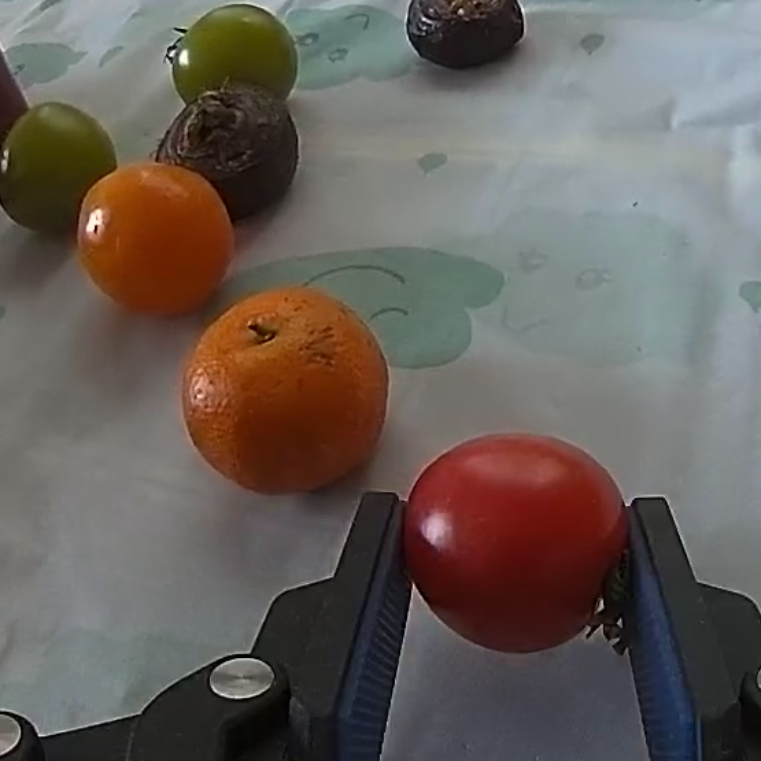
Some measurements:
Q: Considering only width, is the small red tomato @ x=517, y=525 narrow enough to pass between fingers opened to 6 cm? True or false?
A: true
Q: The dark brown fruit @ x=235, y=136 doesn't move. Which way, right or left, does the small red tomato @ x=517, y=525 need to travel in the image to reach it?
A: left
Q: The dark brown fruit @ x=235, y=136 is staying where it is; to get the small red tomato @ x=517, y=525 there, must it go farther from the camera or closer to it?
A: farther
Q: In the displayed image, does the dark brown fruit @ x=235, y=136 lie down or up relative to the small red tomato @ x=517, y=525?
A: up
